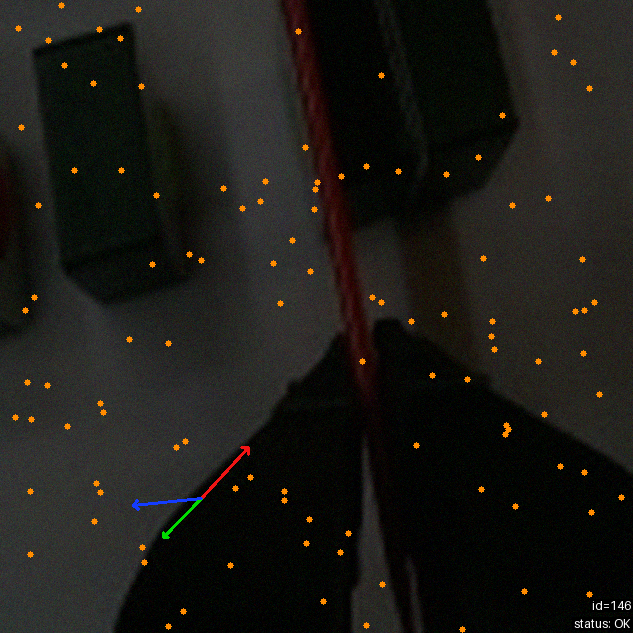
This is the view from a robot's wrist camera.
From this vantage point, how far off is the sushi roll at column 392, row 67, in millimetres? 177
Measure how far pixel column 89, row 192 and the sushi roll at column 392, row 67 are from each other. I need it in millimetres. 66
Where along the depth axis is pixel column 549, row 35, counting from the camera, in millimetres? 218
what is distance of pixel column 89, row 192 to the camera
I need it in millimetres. 171
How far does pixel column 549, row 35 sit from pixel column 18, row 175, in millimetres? 139
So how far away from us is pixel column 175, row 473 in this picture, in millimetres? 202
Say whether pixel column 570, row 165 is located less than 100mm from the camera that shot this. no
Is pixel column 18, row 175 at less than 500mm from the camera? yes
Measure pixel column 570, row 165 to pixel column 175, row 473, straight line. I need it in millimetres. 115
